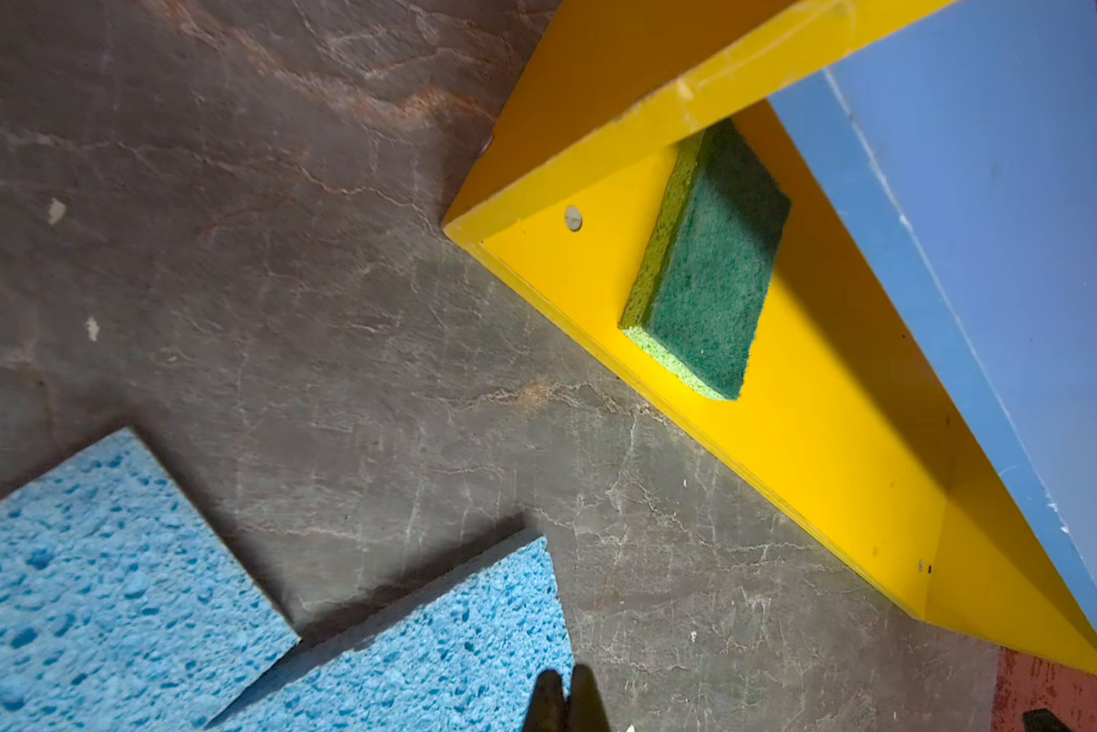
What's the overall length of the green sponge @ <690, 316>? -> Probably 11.6 centimetres.
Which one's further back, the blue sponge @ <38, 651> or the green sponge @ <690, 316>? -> The green sponge is further.
